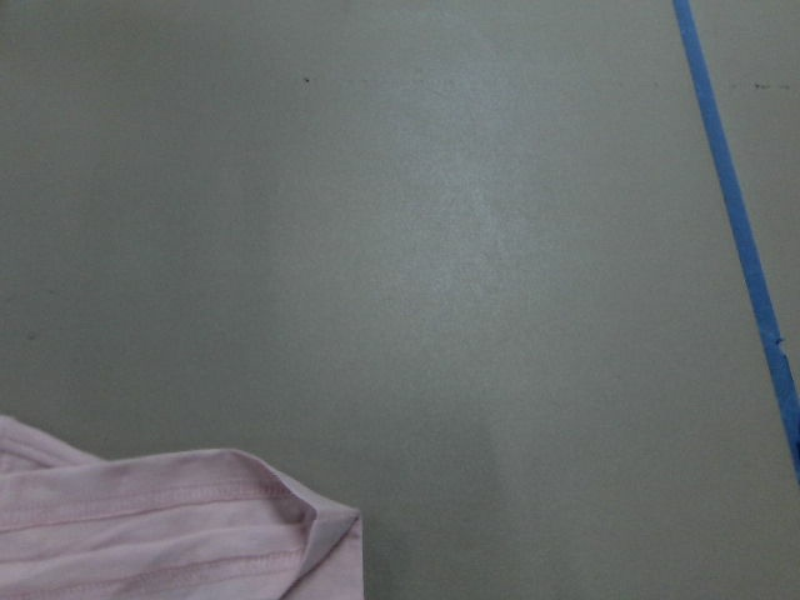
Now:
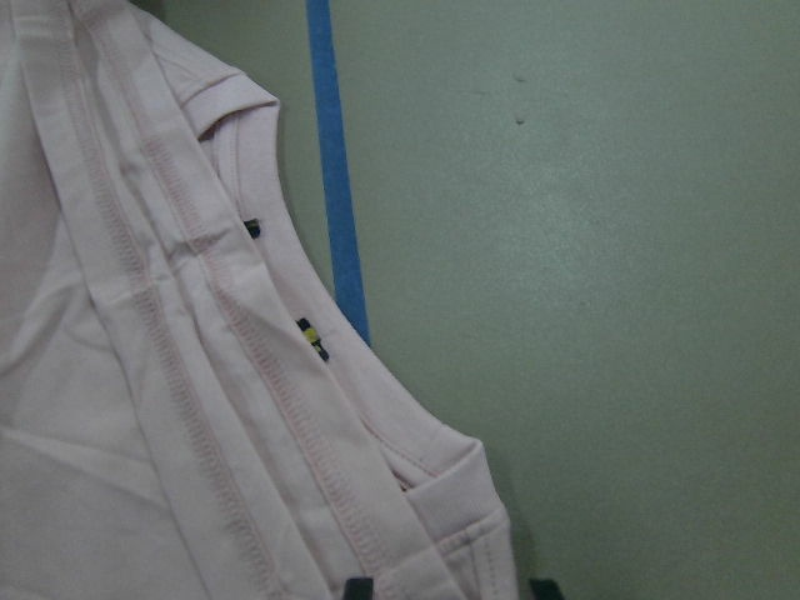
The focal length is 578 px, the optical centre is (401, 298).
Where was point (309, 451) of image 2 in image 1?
out of view
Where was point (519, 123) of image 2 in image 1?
[36, 338]
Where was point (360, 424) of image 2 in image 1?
out of view
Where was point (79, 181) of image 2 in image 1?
out of view
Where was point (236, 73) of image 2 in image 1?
out of view
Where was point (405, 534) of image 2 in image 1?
out of view
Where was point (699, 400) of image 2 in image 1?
out of view
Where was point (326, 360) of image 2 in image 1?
out of view
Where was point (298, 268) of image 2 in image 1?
out of view
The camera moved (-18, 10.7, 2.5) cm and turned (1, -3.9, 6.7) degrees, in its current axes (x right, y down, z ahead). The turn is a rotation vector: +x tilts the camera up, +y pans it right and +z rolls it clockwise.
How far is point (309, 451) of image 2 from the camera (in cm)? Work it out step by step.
Match in image 1: out of view, so can't triangulate
Depth by eye ~ 18.0 cm
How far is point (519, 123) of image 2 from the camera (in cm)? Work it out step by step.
Match in image 1: (36, 338)
Lens distortion: small
With the camera's turn undone = (36, 338) rotated by (-1, 3.9, -6.7) degrees = (95, 385)
Disparity in x = 95 - 519 = -424 px
Pixels from centre = 95 - 401 = -306 px
Depth = (focal length * move right - pixels from centre * move ahead) / disparity = (578 * (-18) - (-306) * 2.5) / (-424) = (-10404 - (-765)) / (-424) = -9639 / (-424) = 22.7 cm
